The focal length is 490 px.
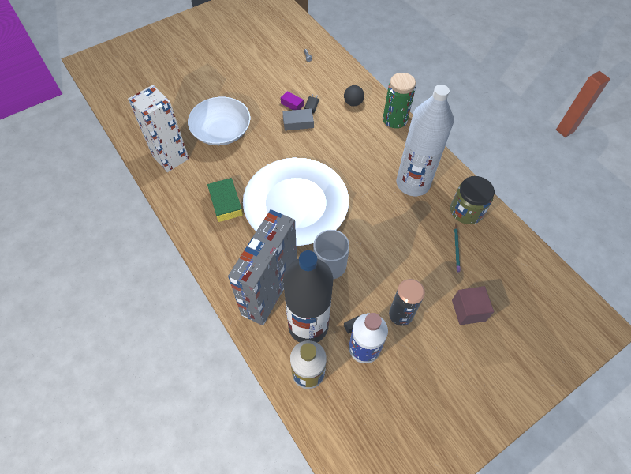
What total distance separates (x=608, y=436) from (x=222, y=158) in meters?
1.539

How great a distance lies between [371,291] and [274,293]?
224mm

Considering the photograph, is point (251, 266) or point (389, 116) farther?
point (389, 116)

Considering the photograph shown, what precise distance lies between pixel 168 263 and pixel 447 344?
1.250 metres

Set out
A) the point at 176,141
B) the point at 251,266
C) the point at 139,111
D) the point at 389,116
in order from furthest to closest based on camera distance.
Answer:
the point at 389,116
the point at 176,141
the point at 139,111
the point at 251,266

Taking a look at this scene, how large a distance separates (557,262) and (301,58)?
0.915 meters

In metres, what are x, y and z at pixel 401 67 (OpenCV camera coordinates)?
(0.437, -0.863, 2.513)

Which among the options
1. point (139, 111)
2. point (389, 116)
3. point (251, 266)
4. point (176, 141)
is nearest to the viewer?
point (251, 266)

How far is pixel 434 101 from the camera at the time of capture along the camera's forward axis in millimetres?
1005

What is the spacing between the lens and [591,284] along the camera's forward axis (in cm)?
192.0

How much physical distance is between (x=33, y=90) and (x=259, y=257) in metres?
1.963

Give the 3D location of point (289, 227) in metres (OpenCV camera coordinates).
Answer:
(-0.050, -0.019, 0.955)

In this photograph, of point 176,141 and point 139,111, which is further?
point 176,141

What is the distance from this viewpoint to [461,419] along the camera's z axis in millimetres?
973

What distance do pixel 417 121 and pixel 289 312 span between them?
48.3 cm

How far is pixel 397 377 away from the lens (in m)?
1.013

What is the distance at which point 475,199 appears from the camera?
112.1 cm

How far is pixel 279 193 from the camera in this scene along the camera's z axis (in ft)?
4.048

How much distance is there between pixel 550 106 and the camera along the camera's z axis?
7.841 ft

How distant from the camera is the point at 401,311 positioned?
999mm

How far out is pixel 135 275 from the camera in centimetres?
191.8

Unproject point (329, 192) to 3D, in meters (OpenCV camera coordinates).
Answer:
(0.035, -0.111, 1.232)

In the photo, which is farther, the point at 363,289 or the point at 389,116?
the point at 389,116
